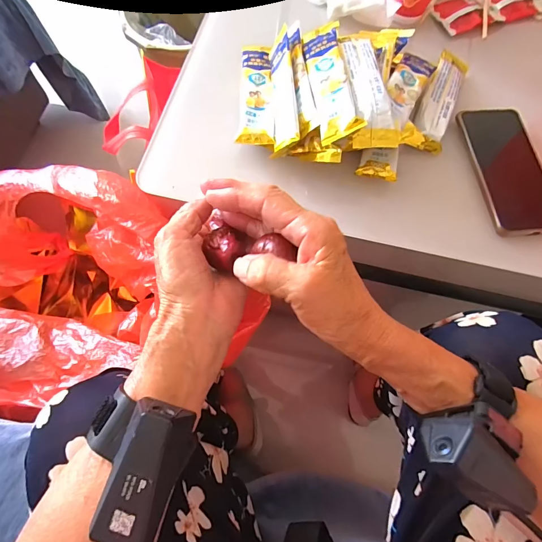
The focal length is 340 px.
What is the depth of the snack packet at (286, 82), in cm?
38.3
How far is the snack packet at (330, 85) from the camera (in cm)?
36.6
